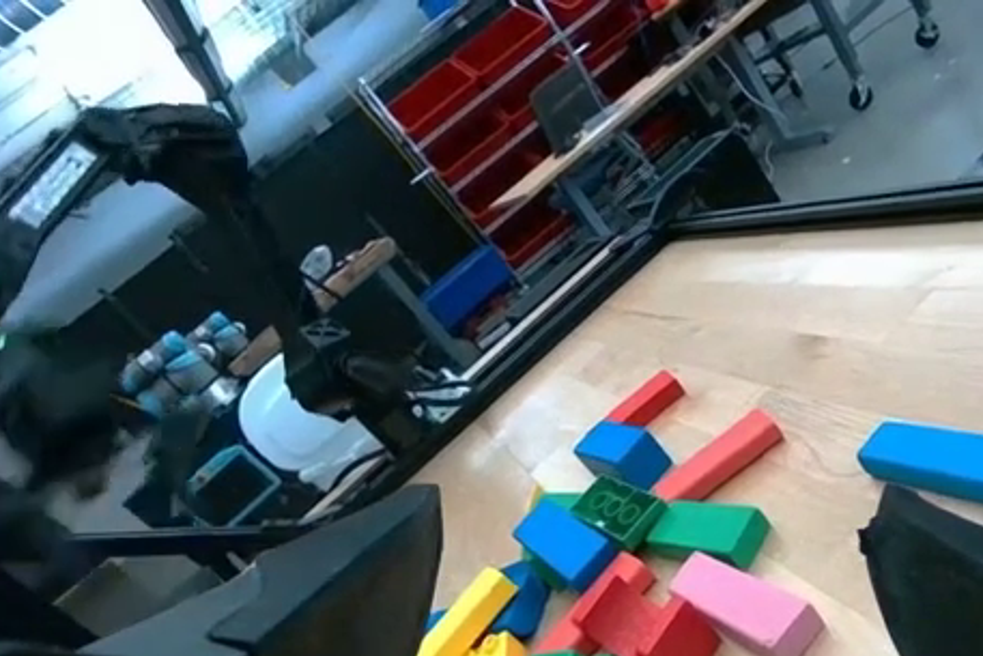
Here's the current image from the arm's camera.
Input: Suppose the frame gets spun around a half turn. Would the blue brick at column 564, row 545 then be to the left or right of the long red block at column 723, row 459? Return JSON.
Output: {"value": "right"}
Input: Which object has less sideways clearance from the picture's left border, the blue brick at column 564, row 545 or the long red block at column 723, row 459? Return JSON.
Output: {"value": "the blue brick"}
